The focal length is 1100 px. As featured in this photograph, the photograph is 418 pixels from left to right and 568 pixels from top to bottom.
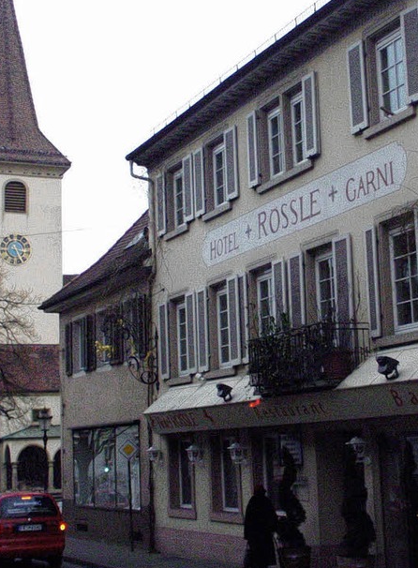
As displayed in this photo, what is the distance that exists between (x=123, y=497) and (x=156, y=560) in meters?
5.16

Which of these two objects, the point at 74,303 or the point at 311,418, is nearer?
the point at 311,418

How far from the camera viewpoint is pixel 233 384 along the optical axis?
21353 mm

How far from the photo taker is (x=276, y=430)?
66.9 feet

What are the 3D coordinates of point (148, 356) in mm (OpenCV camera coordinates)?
(-1418, 1704, 25836)

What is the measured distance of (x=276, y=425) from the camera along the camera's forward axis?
1931 cm

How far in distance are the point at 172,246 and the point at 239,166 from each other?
12.2 ft

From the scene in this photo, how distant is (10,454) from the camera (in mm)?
68720

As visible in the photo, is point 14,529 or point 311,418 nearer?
point 311,418

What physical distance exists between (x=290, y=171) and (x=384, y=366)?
556 centimetres

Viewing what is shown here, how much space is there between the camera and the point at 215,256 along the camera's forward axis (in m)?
22.8

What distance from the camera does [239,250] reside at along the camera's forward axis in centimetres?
2174

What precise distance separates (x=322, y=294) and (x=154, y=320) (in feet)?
25.3

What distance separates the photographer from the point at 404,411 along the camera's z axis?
1529cm

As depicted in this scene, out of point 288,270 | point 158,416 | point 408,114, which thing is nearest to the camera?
point 408,114

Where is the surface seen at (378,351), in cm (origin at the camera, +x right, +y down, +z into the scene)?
(257, 103, 1669)

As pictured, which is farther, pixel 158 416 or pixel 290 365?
pixel 158 416

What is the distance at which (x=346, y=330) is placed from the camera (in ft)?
56.7

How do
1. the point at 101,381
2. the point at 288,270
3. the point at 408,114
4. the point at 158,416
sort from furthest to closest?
1. the point at 101,381
2. the point at 158,416
3. the point at 288,270
4. the point at 408,114

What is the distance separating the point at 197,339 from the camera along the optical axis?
23.5m

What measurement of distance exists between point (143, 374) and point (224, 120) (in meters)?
6.76

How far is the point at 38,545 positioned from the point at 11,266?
5543 cm

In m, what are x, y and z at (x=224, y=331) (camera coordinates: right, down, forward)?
(0.32, 0.98, 22.72)
